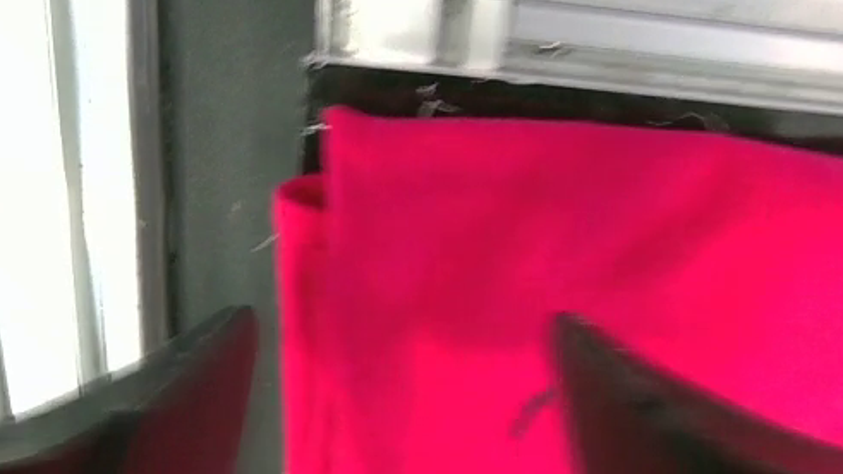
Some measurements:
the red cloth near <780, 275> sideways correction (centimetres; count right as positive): +10.4
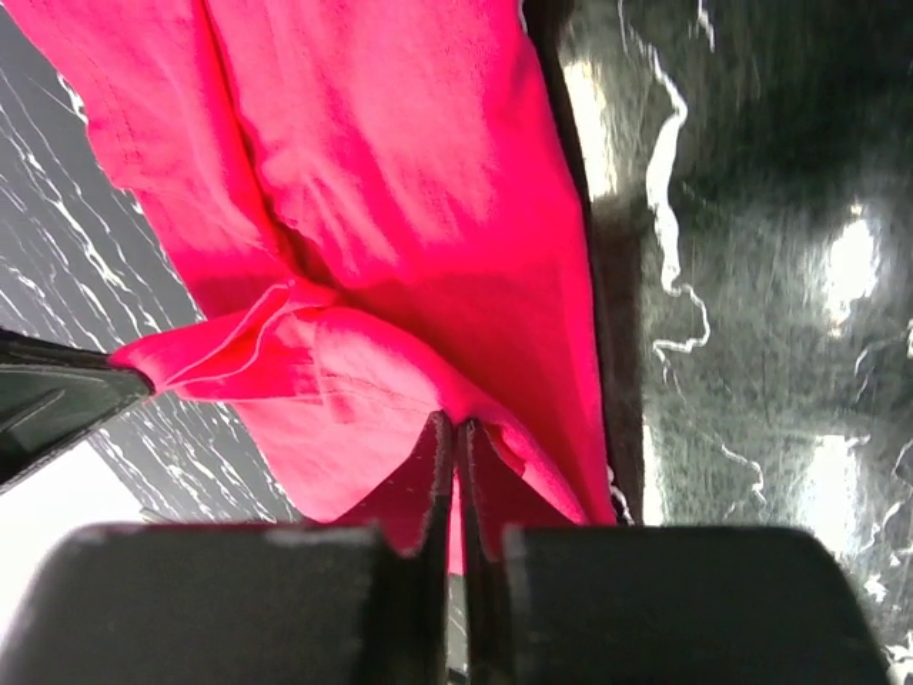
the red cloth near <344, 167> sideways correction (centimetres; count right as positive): -3.6
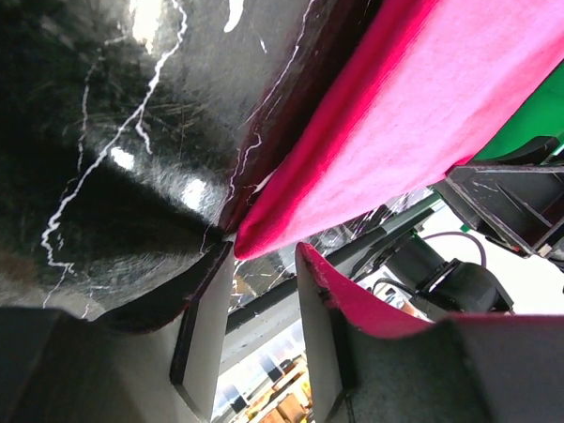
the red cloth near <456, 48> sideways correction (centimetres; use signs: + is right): +6.7
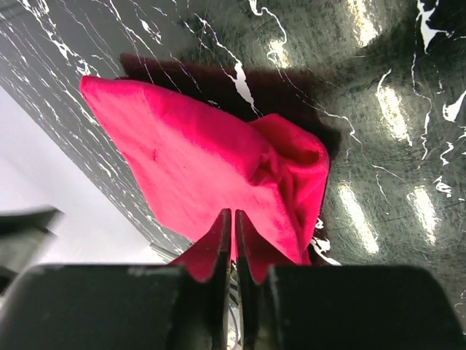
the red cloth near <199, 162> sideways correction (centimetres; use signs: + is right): -2.3
